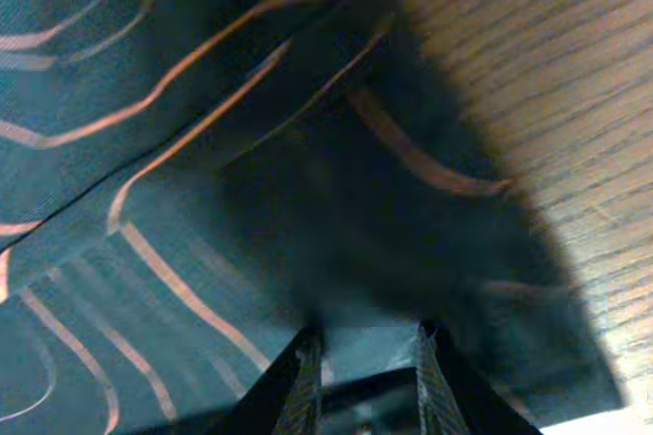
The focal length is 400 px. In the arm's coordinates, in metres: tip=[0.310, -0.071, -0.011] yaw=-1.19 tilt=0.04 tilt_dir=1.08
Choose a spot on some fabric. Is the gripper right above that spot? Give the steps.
Fabric: pixel (241, 181)
Going straight down, the gripper lands at: (367, 345)
Offset right in the picture ≈ -0.026 m
Offset up in the picture ≈ 0.042 m
Picture right, in the arm's axes = (cos(yaw), sin(yaw)) = (cos(-1.19), sin(-1.19)) = (0.372, -0.928)
Picture up, in the arm's axes = (-sin(yaw), cos(yaw)) = (0.928, 0.372)
Move = offset right · picture right + offset up · picture up = -0.026 · (0.372, -0.928) + 0.042 · (0.928, 0.372) = (0.029, 0.040) m
Target = tip + move = (0.310, -0.071) + (0.029, 0.040) = (0.339, -0.031) m
Distance to move = √(0.029² + 0.040²) = 0.049 m
Lined up (within 0.02 m)? 0.049 ≥ 0.02, so no
